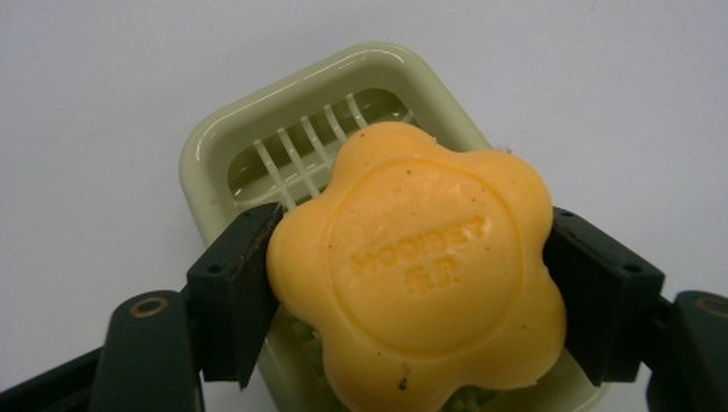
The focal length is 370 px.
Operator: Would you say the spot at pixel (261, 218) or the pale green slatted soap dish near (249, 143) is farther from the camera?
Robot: pale green slatted soap dish near (249, 143)
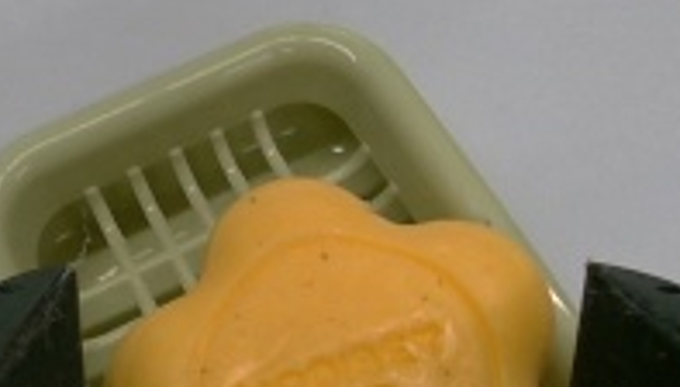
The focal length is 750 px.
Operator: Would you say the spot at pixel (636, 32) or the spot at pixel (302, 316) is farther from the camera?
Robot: spot at pixel (636, 32)
